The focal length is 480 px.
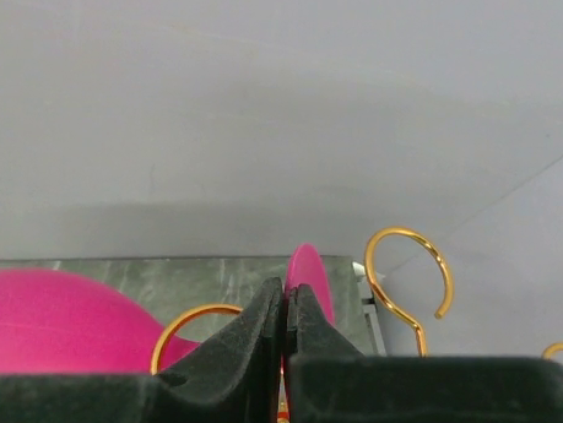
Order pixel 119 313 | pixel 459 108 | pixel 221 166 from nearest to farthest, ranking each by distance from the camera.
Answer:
pixel 119 313 < pixel 459 108 < pixel 221 166

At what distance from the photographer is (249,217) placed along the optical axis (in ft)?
1.501

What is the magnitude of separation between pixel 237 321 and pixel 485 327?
413 mm

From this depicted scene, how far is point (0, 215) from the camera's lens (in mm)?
386

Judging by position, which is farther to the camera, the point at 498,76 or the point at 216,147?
the point at 216,147

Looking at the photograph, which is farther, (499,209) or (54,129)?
(499,209)

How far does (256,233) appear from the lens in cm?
49.3

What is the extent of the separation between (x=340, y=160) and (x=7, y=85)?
228 millimetres

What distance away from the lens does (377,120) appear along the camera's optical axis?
0.343 m

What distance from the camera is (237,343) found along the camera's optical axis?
9.2cm

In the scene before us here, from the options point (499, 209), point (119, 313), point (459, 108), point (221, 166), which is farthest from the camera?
point (499, 209)

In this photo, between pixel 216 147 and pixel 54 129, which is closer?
pixel 54 129

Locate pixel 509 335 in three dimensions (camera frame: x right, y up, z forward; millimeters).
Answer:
(210, -114, 426)

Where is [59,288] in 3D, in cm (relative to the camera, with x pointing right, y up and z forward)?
(-8.6, -3.0, 19.0)

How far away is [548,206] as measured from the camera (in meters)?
0.397

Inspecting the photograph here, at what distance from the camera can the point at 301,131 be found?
346mm

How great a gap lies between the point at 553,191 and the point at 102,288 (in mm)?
363

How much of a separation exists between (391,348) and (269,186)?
294mm

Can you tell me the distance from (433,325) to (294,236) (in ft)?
0.602

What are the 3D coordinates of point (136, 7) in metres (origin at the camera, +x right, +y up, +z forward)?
(-0.069, 0.097, 0.237)

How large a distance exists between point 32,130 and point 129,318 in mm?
174

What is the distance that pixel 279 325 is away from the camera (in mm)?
106

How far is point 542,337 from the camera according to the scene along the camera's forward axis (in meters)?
0.395
